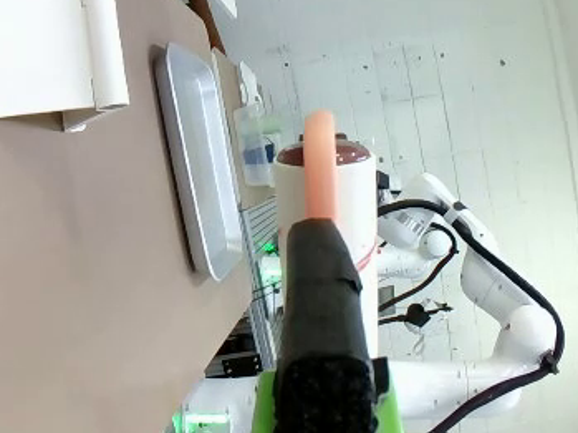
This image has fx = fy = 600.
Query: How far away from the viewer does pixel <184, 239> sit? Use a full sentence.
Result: In this image, the depth of pixel <184, 239> is roughly 0.842m.
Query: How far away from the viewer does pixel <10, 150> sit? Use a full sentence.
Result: In this image, the depth of pixel <10, 150> is roughly 0.424m.
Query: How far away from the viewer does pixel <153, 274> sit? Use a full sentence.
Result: In this image, the depth of pixel <153, 274> is roughly 0.694m.
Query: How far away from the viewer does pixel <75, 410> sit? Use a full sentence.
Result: In this image, the depth of pixel <75, 410> is roughly 0.451m.
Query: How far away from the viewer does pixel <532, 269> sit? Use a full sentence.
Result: In this image, the depth of pixel <532, 269> is roughly 3.752m.
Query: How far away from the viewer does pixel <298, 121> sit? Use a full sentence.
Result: In this image, the depth of pixel <298, 121> is roughly 3.887m.
